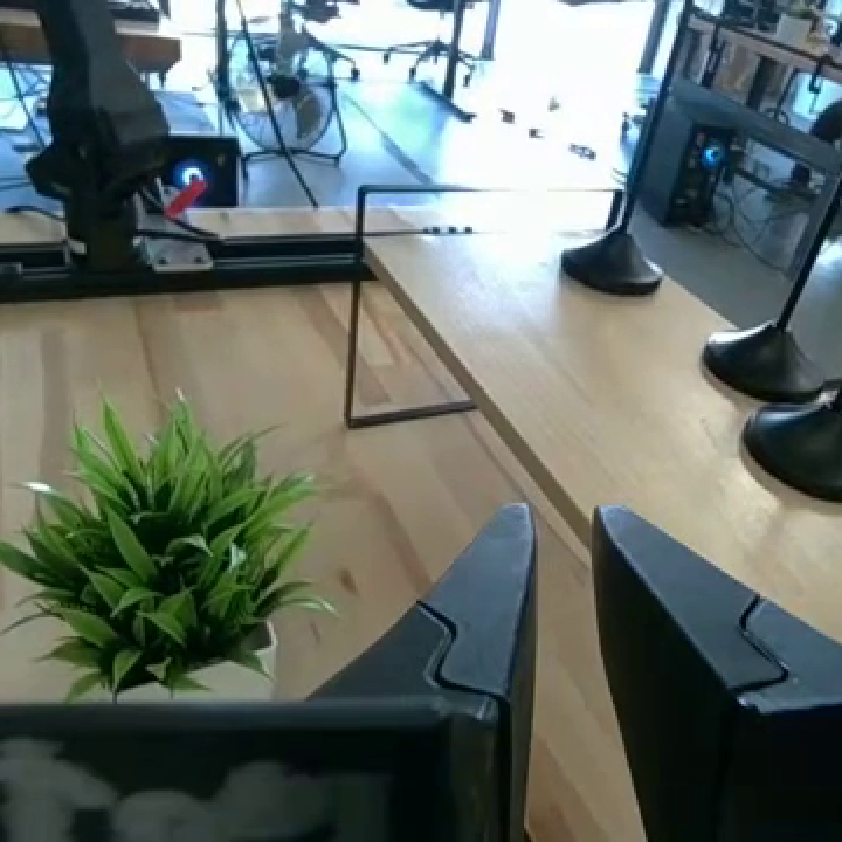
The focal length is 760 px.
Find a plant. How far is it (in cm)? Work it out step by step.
Position in the image: (160, 562)
Edge pixels: (77, 466), (264, 667)
Span in the image = √((264 − 77)² + (667 − 466)²) = 275 px
True span ≈ 10.5 cm
Depth = focal length × true span ÷ span in the image = 760 × 10.5 ÷ 275 = 29.0 cm
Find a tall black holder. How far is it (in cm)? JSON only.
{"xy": [808, 445], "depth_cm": 35.8}
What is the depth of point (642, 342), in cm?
44.2
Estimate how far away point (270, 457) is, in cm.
52.4
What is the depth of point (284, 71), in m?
3.419
